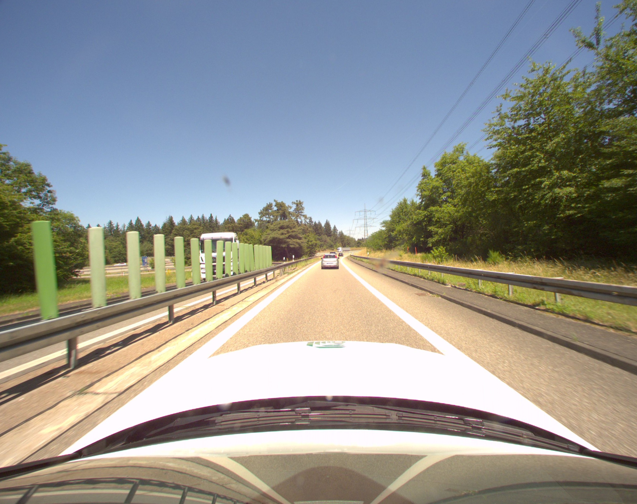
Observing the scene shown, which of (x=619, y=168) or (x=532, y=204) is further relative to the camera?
(x=532, y=204)

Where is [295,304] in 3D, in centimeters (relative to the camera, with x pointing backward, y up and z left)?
(-698, -156, 80)

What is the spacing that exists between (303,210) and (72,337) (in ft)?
210

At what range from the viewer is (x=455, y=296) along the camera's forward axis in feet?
23.9

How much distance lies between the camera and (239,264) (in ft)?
31.5

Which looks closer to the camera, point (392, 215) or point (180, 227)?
point (392, 215)

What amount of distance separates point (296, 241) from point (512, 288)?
4331 cm

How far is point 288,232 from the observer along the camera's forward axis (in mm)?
49745

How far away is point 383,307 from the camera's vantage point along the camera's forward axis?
6487mm

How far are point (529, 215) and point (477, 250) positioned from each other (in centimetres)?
759

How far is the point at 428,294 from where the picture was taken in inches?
331

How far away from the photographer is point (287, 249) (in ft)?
164

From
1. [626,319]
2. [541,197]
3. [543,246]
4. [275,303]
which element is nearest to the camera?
[626,319]

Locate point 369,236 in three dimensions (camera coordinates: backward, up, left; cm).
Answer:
(-6349, 378, -1235)

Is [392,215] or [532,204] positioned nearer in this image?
[532,204]

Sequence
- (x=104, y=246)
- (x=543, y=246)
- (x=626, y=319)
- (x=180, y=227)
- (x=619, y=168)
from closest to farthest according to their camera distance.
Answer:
(x=104, y=246) < (x=626, y=319) < (x=619, y=168) < (x=543, y=246) < (x=180, y=227)

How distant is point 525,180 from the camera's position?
47.6 feet

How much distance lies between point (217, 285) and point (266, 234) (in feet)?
151

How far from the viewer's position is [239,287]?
11197 millimetres

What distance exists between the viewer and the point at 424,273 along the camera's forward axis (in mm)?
12471

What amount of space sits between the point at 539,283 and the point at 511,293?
1006 millimetres

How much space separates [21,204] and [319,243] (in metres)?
55.7

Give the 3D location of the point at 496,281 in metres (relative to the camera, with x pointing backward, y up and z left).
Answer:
(-6.74, -0.86, -4.91)
